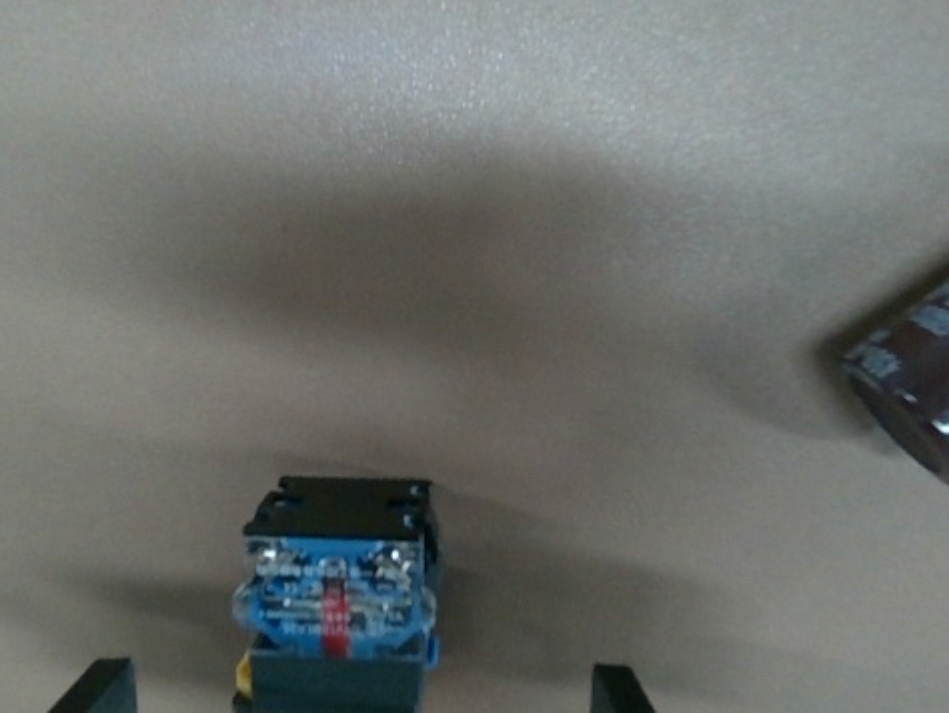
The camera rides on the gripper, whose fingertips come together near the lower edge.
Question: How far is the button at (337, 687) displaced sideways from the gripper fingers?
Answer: 0.5 cm left

